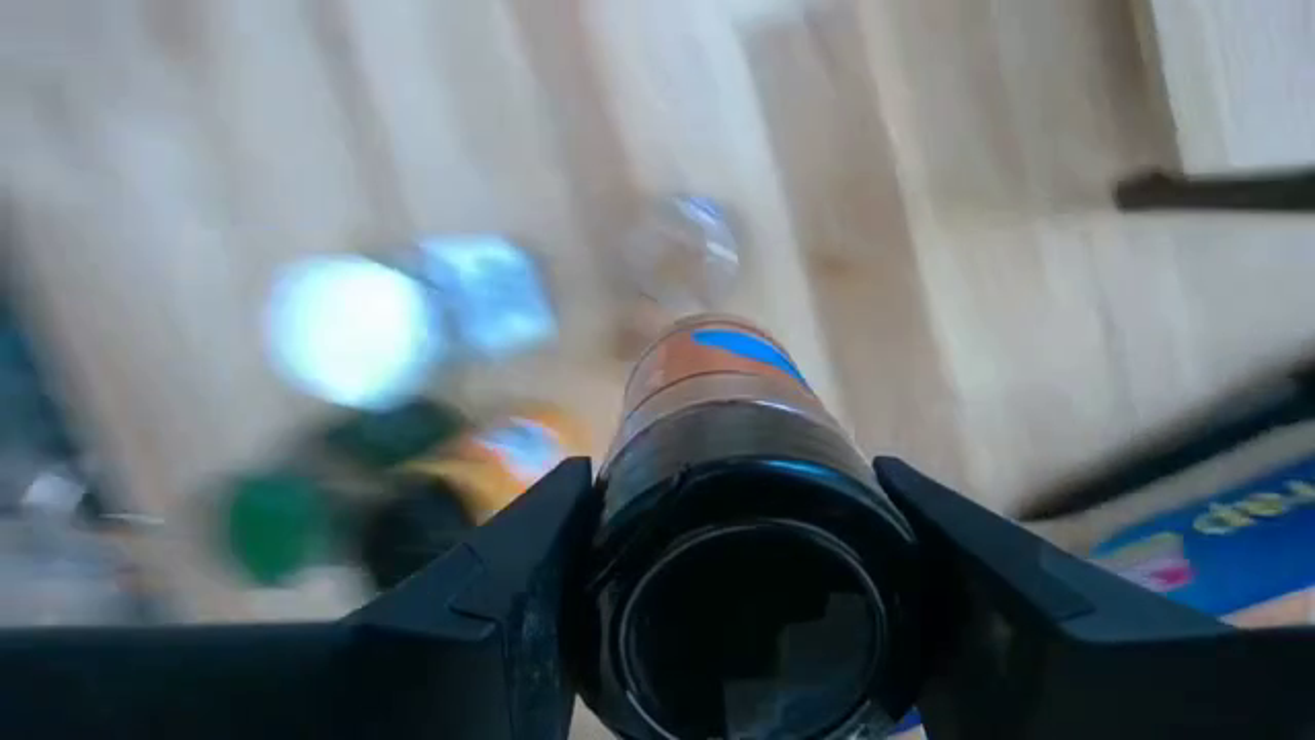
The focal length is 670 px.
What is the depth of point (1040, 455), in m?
0.268
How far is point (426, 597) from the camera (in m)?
0.062
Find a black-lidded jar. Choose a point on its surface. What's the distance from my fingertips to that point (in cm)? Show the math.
Where the fingertips would meet: at (734, 485), depth ≈ 10.9 cm
Black-lidded jar: at (746, 619), depth ≈ 7.3 cm
Forward = object depth − fingertip depth = 7.3 − 10.9 = -3.6 cm
Right of the fingertips ≈ -0.2 cm
Down from the fingertips ≈ 0.9 cm
Straight-line distance = √(forward² + right² + down²) = √((-3.6)² + (-0.2)² + 0.9²) = 3.7 cm
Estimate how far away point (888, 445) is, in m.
0.280
